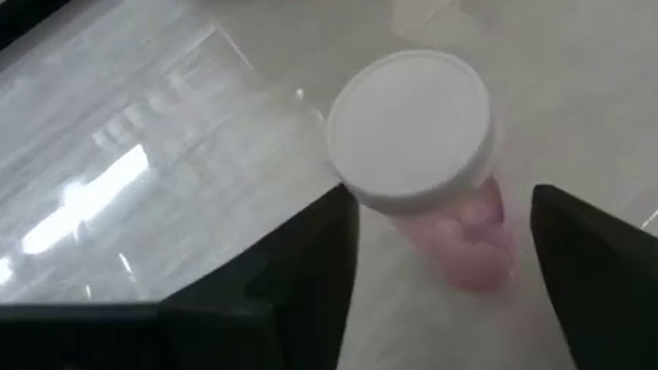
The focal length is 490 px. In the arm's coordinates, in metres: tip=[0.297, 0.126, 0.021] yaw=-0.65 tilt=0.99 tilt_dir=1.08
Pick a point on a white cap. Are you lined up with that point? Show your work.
White cap: pixel (414, 145)
Going straight down, the gripper lands at: (448, 203)
Gap right in the image: about 0.000 m
Gap up in the image: about -0.006 m, ignoring height (the point only appears above the landing spot because of the viewpoint)
Image right, in the arm's axes = (cos(yaw), sin(yaw)) = (cos(-0.65), sin(-0.65)) = (0.796, -0.605)
Image up, in the arm's axes = (-sin(yaw), cos(yaw)) = (0.605, 0.796)
Move = gap right * image right + gap up * image up = 0.000 * (0.796, -0.605) + (-0.006) * (0.605, 0.796) = (-0.004, -0.005) m
Goal = tip + move = (0.297, 0.126) + (-0.004, -0.005) = (0.293, 0.121) m
Length of the move = sqrt((-0.004)^2 + (-0.005)^2) = 0.006 m
Lined up (within 0.02 m)? 0.006 < 0.02, so yes
